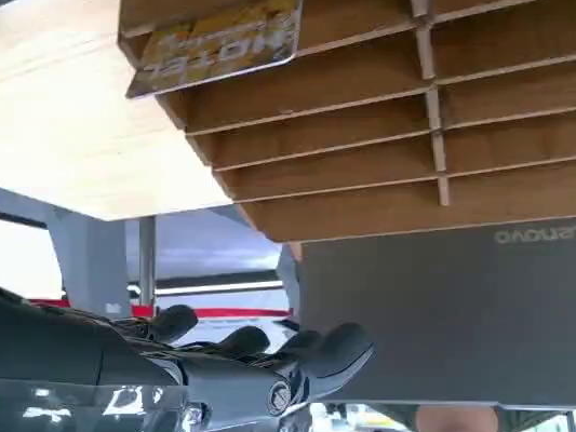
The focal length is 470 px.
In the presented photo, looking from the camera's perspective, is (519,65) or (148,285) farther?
(148,285)

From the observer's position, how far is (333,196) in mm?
244

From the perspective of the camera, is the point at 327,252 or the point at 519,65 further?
the point at 327,252

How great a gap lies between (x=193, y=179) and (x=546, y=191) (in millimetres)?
435

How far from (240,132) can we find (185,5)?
73 millimetres

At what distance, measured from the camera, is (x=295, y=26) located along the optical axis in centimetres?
13.1

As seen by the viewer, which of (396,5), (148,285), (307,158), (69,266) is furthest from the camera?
(148,285)

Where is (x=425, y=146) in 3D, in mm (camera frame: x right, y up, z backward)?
(60, 31, -212)

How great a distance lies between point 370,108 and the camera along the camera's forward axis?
20.0 centimetres

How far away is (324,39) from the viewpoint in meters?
0.161

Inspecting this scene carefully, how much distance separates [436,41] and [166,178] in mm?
444

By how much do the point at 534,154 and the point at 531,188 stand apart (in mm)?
27

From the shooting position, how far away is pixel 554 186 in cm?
21.8

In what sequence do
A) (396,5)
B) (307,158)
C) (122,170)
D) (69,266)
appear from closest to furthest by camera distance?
(396,5), (307,158), (122,170), (69,266)

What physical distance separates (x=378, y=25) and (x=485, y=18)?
4.3 centimetres

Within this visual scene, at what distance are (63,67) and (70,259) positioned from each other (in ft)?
4.123

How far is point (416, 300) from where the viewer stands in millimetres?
324

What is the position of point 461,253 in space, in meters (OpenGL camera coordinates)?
(0.120, -0.026, -0.335)

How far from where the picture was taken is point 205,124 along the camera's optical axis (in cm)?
19.5

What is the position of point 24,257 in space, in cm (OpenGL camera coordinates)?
(-205.4, -32.3, -345.0)

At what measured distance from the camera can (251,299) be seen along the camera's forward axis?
249.06 inches

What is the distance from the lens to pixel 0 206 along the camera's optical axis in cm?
312.4

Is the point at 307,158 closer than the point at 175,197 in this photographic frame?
Yes
